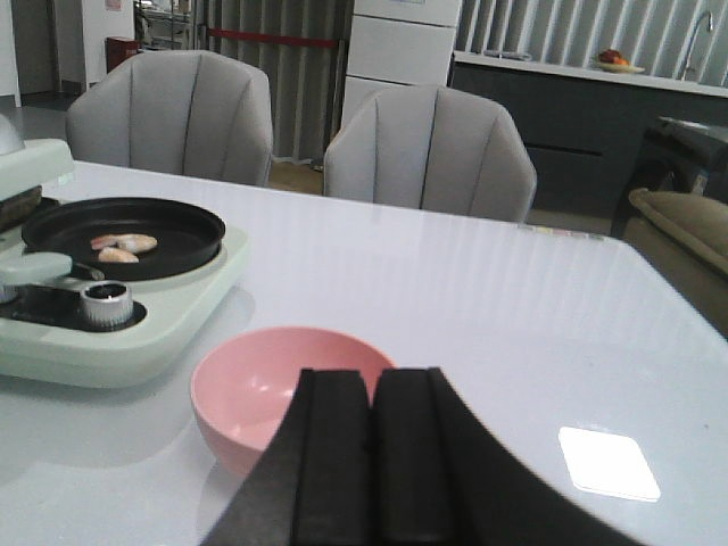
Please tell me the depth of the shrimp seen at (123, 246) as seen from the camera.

489mm

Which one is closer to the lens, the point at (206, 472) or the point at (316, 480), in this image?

The point at (316, 480)

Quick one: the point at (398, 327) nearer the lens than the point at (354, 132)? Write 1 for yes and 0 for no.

1

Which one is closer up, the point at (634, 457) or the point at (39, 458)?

The point at (39, 458)

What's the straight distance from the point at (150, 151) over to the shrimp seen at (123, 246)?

974mm

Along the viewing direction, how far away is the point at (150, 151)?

1378mm

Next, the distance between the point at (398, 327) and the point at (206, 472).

248mm

